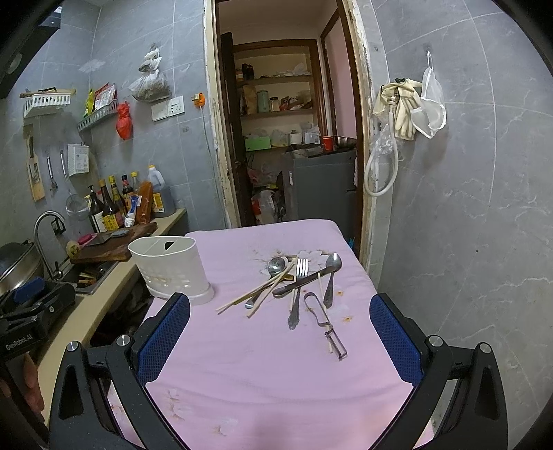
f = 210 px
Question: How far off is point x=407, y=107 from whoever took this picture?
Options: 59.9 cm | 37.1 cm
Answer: 59.9 cm

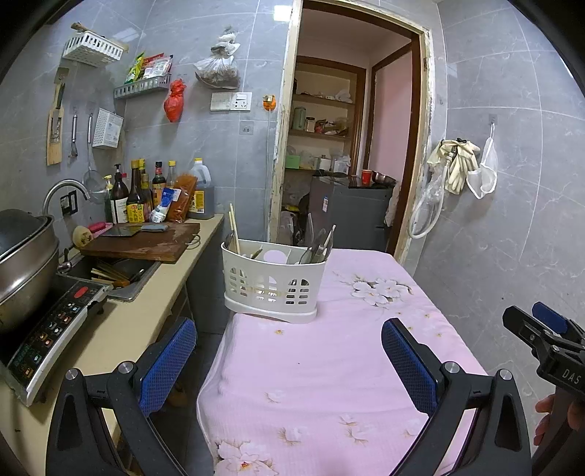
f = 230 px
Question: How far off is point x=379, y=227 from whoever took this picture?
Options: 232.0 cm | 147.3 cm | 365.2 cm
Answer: 147.3 cm

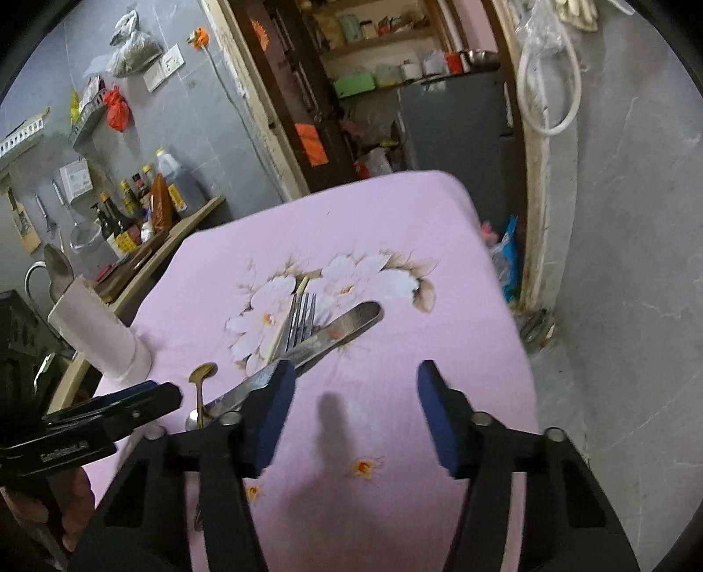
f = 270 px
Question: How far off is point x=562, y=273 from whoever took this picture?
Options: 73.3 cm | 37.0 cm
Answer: 73.3 cm

